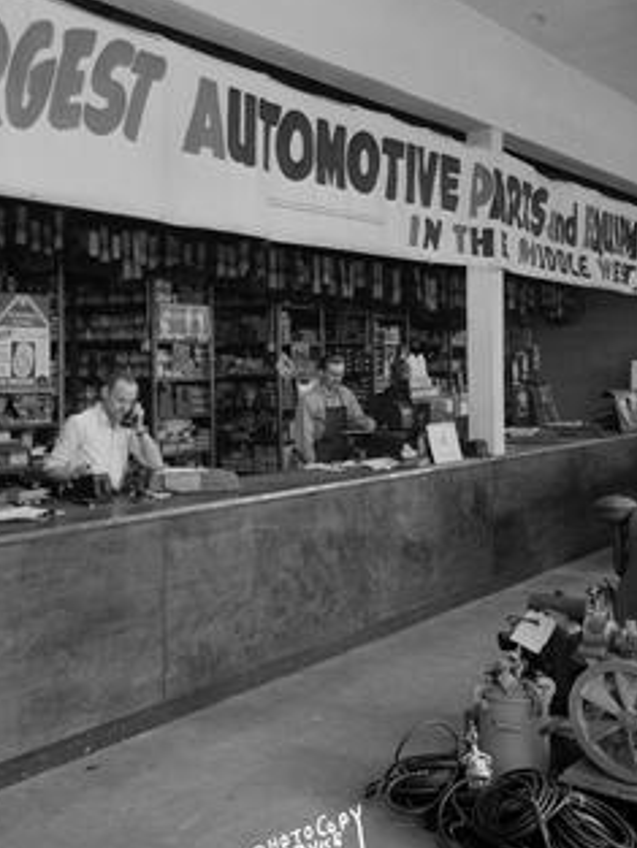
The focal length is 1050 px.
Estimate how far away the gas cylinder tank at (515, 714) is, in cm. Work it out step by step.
Opposite edges: (510, 653), (510, 772)
Physical span ≈ 39.6 cm
Apparent span = 772 − 653 = 119 px
Distance from the camera = focal length × physical span ÷ apparent span = 1050 × 39.6 ÷ 119 = 349.4 cm
